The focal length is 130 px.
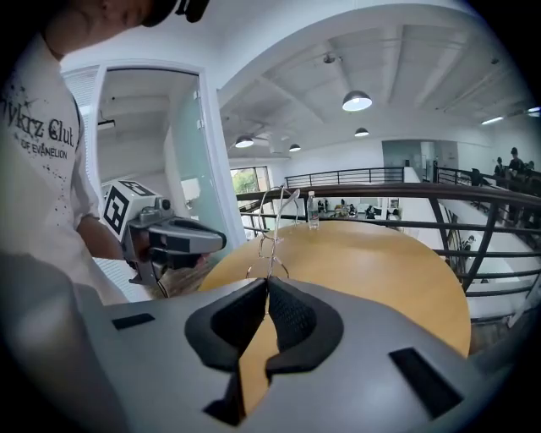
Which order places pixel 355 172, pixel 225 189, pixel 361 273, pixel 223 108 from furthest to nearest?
pixel 355 172 → pixel 223 108 → pixel 225 189 → pixel 361 273

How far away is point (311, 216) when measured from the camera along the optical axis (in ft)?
2.458

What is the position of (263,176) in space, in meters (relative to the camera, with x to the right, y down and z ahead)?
(-0.326, -1.766, 5.788)

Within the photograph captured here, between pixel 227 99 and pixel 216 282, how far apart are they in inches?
68.45

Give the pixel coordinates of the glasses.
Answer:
[272, 221]

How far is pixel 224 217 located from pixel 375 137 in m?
5.867

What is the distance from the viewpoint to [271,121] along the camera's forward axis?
4028 mm

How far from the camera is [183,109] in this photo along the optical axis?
104.6 centimetres

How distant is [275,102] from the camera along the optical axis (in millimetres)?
3048

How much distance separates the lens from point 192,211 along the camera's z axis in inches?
63.56

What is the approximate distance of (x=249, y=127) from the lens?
407.3 cm

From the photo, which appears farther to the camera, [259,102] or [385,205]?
[385,205]

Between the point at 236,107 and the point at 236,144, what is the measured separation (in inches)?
47.03

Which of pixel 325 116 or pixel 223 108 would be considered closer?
pixel 223 108

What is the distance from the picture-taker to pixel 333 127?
4178 mm

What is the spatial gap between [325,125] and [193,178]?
5365mm

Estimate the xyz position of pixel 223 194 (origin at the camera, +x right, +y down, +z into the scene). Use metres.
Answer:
(-0.432, -0.187, 1.135)

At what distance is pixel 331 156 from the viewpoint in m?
4.805
